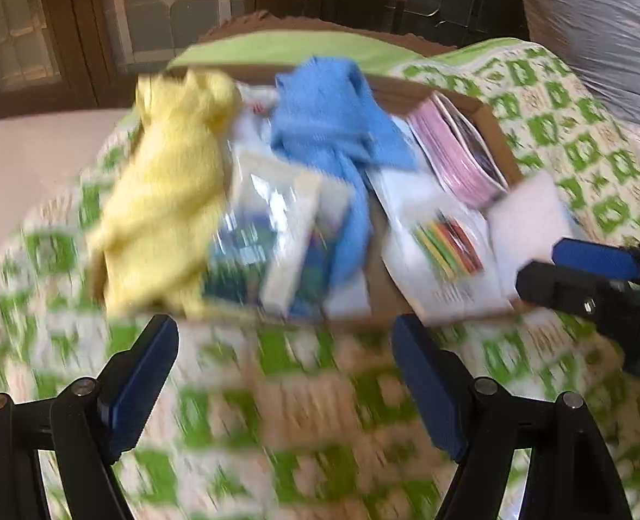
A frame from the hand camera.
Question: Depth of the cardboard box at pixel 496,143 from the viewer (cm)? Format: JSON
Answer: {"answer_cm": 26.0}

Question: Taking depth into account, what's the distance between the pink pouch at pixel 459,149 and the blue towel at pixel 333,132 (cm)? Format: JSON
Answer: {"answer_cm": 10.5}

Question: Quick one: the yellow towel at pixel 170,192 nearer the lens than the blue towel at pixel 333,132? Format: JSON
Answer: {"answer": true}

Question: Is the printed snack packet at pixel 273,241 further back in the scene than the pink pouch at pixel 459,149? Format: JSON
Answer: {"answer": false}

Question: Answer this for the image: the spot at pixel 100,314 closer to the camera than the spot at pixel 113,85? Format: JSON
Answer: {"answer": true}

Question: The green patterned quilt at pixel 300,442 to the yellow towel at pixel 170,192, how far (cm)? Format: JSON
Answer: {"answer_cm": 14.4}

